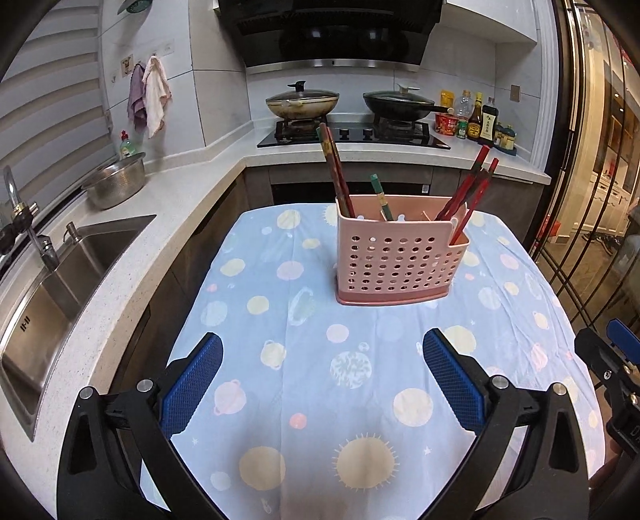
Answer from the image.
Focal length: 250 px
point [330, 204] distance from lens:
53.5 cm
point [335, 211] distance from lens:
52.3 cm
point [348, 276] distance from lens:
32.3 cm
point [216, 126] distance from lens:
80.0 cm
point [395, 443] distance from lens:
20.3 cm
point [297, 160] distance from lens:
77.8 cm
